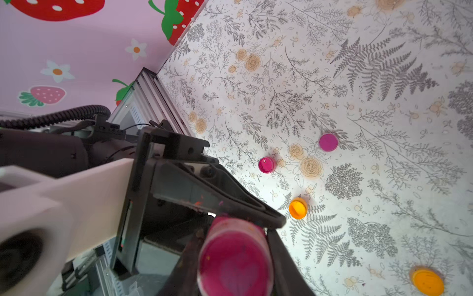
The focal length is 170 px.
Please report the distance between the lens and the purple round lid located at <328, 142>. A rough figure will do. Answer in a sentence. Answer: The camera is 31 centimeters from the purple round lid located at <328, 142>.
